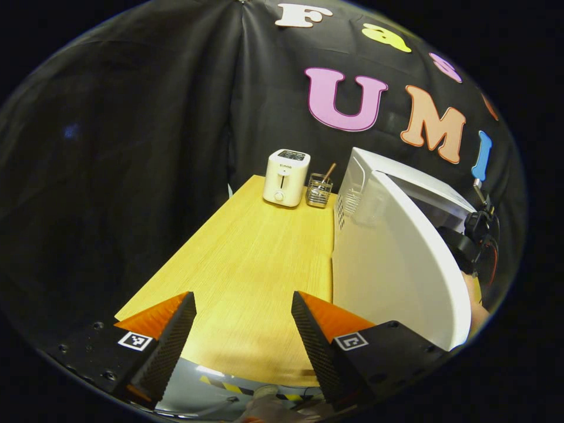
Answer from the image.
The point at (297, 101) and the point at (191, 100): which one is nearer to the camera?

The point at (191, 100).

Please tell me the depth of the point at (353, 232) as seen from the camera.

34.6 centimetres.

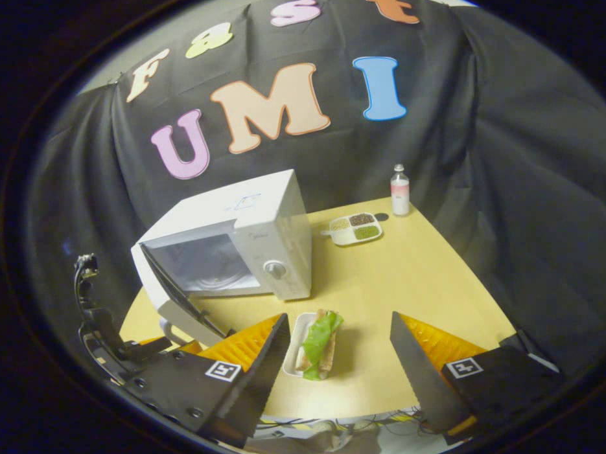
The point at (435, 295) and the point at (199, 259): which one is nearer to the camera?

The point at (435, 295).

Please tell me the depth of the point at (312, 383) as seen from the camera.

27.8 centimetres.

